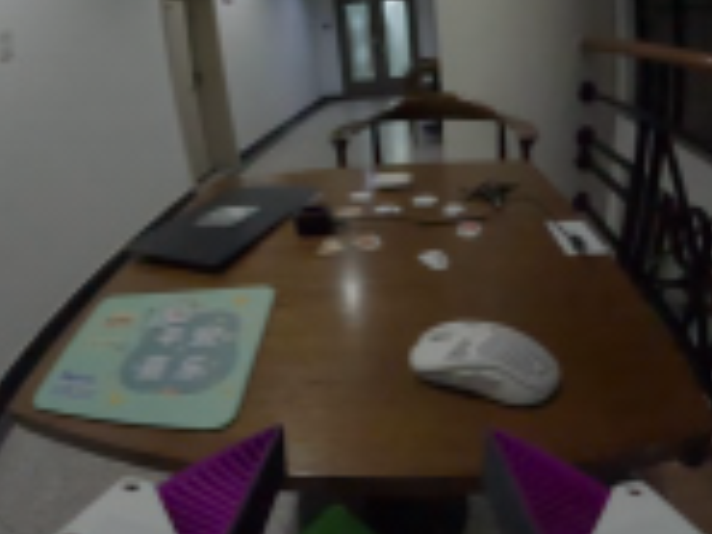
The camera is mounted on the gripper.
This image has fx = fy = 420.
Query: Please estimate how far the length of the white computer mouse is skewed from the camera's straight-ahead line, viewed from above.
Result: ~58°.
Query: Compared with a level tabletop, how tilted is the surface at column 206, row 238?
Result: ~1°.
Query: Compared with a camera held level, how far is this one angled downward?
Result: ~30°.
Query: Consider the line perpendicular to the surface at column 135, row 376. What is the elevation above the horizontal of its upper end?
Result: ~90°.
